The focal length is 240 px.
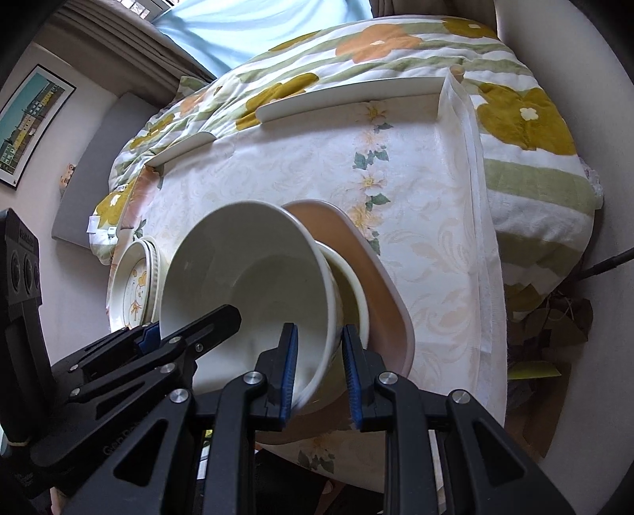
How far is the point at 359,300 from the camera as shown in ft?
0.405

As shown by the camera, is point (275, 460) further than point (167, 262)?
No

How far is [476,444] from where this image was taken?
0.043 m

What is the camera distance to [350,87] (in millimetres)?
223

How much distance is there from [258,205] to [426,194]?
15.0cm

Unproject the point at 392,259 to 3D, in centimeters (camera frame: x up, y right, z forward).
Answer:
(0.8, 6.1, 19.5)

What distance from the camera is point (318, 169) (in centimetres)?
25.1

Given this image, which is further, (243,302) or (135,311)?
(135,311)

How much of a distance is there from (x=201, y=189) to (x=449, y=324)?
0.381 meters

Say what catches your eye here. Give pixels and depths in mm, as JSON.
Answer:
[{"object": "white bowl", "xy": [258, 277], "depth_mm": 161}, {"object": "tan dish", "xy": [377, 277], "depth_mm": 132}]

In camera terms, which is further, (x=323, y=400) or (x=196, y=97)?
(x=196, y=97)

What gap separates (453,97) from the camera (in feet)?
0.498

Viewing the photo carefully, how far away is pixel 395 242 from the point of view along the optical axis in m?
0.197

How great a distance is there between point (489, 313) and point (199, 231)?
18.9 centimetres

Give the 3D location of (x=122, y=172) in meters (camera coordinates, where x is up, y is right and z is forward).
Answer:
(0.532, -1.066, 0.920)

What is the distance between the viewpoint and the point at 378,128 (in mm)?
232

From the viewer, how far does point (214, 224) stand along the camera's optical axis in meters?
0.139

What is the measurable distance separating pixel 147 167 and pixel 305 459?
65.6 centimetres
